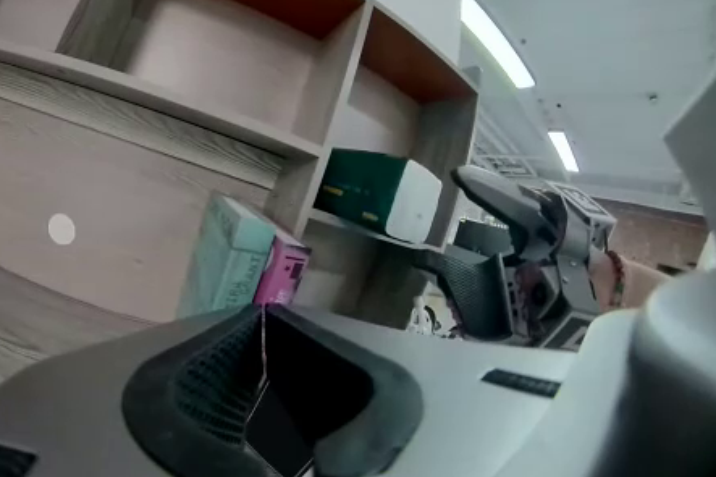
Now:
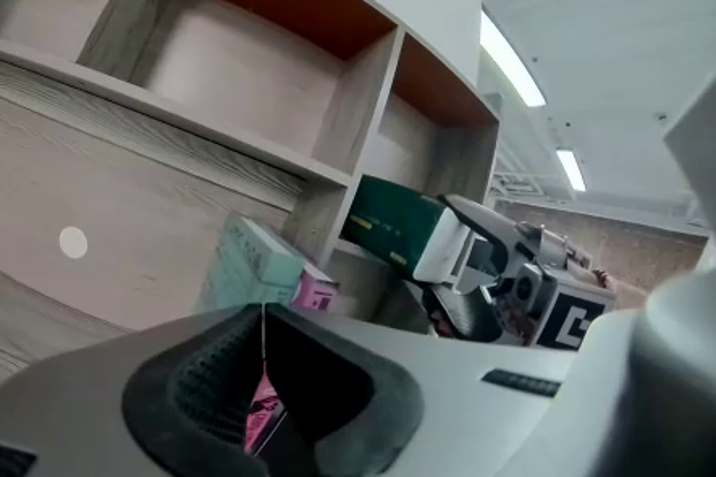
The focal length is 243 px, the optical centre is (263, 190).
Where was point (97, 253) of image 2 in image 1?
[85, 238]
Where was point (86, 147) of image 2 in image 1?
[71, 136]
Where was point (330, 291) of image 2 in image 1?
[302, 256]
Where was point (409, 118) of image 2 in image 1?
[388, 95]
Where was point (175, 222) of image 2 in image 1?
[158, 204]
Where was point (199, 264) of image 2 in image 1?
[184, 244]
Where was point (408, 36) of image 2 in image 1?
[376, 10]
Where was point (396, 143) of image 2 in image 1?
[376, 119]
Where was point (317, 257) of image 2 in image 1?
[293, 228]
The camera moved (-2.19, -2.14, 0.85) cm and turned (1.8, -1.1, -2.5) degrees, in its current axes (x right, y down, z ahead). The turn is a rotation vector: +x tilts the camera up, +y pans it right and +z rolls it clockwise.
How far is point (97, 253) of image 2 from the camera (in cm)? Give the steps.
Match in image 1: (85, 238)
Lens distortion: too large to triangulate
Depth by eye ≈ 31.6 cm
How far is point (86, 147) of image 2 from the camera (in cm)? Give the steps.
Match in image 1: (71, 136)
Lens distortion: too large to triangulate
Depth by eye ≈ 29.8 cm
